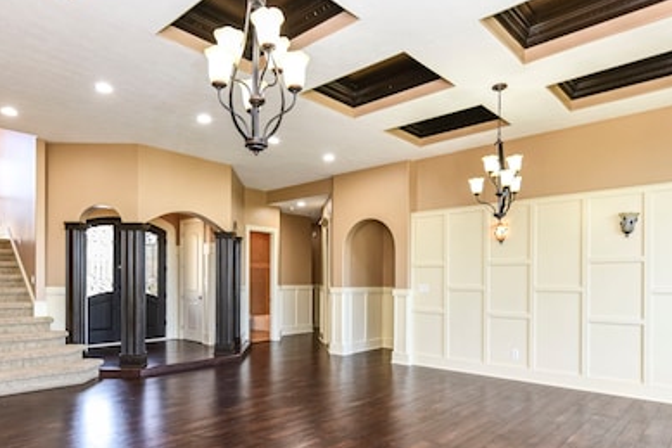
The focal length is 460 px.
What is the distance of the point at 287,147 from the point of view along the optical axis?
6388mm

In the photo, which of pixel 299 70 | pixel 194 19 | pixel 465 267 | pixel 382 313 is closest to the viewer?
pixel 299 70

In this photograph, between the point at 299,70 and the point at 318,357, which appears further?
the point at 318,357

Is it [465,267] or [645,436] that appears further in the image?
[465,267]

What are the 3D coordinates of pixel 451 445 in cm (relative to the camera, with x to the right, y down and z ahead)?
(86, 169, 346)

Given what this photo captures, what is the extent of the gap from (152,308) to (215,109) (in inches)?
184

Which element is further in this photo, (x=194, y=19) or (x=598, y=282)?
(x=598, y=282)

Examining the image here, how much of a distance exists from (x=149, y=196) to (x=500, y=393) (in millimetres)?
4980

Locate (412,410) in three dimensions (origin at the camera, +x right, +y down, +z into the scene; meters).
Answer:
(0.71, 1.80, 4.36)

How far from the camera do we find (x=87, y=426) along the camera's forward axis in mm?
3553

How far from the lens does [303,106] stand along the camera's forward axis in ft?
16.3

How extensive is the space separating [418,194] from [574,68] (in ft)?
9.65

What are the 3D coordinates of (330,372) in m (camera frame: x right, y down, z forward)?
(-0.09, 2.01, 6.04)

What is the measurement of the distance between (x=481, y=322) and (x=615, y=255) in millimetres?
1711

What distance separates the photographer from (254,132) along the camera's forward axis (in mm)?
2601

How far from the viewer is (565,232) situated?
5.79m

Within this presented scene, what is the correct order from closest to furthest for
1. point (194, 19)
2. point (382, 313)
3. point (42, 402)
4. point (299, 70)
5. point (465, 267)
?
point (299, 70) < point (194, 19) < point (42, 402) < point (465, 267) < point (382, 313)

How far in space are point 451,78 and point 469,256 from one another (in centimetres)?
276

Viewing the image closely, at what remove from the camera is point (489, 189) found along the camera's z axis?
21.1ft

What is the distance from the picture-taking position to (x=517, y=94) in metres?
4.90

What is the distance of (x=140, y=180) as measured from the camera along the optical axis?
238 inches

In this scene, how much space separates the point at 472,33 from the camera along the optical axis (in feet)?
12.2

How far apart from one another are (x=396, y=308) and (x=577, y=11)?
4330 millimetres
